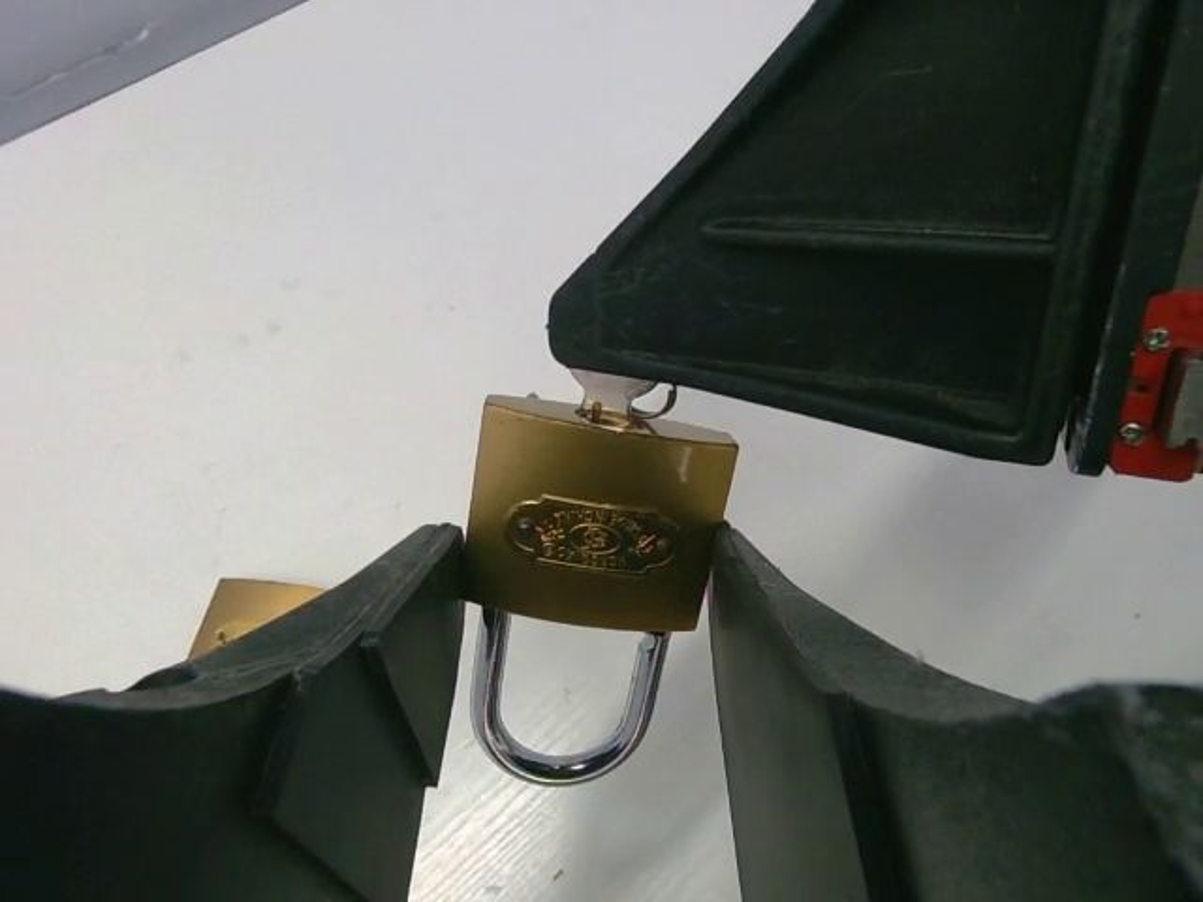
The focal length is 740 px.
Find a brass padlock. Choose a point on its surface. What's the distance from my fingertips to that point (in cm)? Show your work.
Where the fingertips would meet: pixel (587, 538), depth ≈ 15.0 cm
Brass padlock: pixel (598, 502), depth ≈ 13.4 cm
Ahead = object depth - fingertip depth = 13.4 - 15.0 = -1.6 cm
Right of the fingertips ≈ 0.3 cm
Down from the fingertips ≈ -0.8 cm
Straight-line distance = sqrt(ahead^2 + right^2 + down^2) = sqrt((-1.6)^2 + 0.3^2 + (-0.8)^2) = 1.8 cm
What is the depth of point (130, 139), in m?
0.47
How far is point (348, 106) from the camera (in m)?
0.48
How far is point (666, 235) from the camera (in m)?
0.11
